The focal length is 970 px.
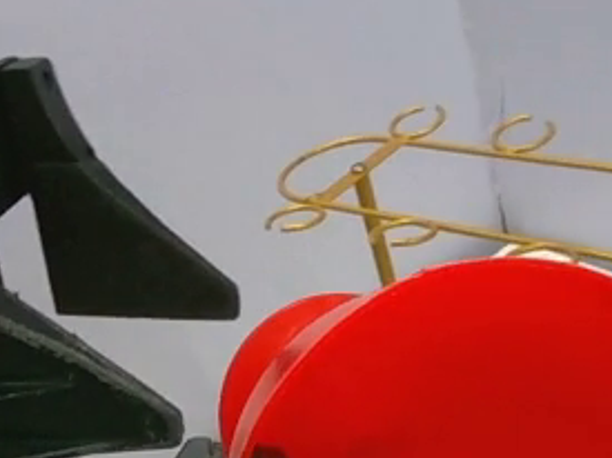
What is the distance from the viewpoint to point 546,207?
39.96 inches

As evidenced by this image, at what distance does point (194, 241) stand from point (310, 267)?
14.0 cm

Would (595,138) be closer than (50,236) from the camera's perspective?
No

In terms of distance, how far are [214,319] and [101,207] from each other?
6.0cm

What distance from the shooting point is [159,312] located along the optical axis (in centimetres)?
37.2

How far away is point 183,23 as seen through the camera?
2.544 ft

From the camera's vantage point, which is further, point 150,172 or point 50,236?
point 150,172

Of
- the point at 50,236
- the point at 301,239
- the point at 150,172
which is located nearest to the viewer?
the point at 50,236

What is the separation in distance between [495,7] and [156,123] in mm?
343

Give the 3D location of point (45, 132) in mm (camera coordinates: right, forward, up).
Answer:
(-96, 355, 35)

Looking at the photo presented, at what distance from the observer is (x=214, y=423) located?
899mm

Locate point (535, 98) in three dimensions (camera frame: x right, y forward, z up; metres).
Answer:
(0.215, 0.947, 0.120)

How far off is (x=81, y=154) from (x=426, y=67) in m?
0.638

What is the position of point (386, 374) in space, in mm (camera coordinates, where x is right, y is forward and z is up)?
(11, 133, -20)

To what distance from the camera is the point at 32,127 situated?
35.5 centimetres

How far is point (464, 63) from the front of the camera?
3.231 ft

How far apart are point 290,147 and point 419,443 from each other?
2.457 ft

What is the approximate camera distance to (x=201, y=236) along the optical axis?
2.747 ft

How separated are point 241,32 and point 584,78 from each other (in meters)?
0.307

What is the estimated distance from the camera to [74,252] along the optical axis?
0.369 m

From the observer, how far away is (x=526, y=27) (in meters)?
0.906

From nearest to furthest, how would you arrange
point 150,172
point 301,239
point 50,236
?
point 50,236
point 150,172
point 301,239
